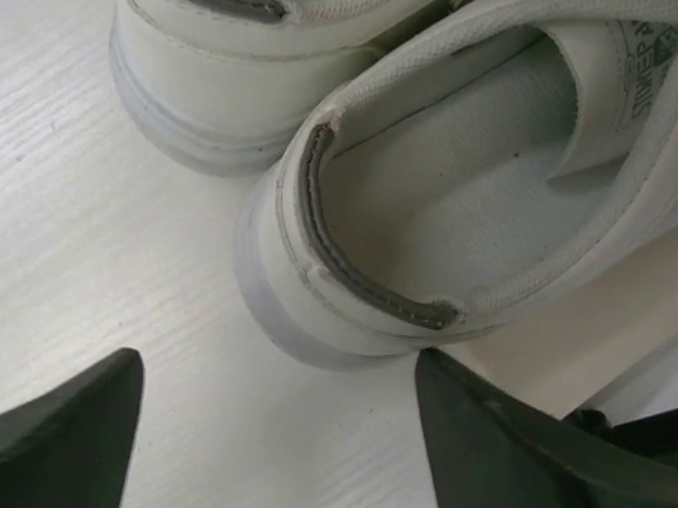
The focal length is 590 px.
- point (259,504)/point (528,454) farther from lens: point (259,504)
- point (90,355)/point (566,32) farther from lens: point (90,355)
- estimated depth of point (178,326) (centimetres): 21.3
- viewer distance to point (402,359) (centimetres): 21.8
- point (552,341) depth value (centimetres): 19.8
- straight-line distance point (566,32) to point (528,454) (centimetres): 9.0
